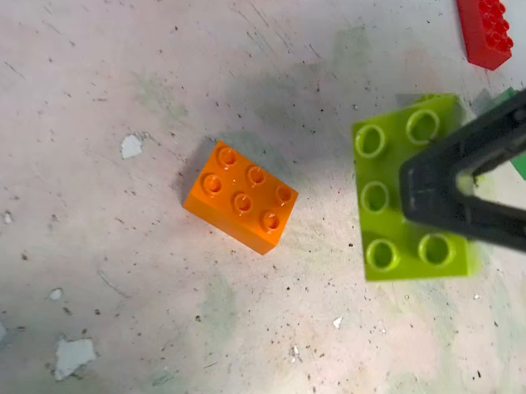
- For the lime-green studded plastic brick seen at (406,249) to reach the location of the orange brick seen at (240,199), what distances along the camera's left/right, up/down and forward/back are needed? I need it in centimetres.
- left: 6.0 centimetres, up: 2.0 centimetres, forward: 8.1 centimetres
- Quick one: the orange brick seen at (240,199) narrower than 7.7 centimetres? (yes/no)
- yes
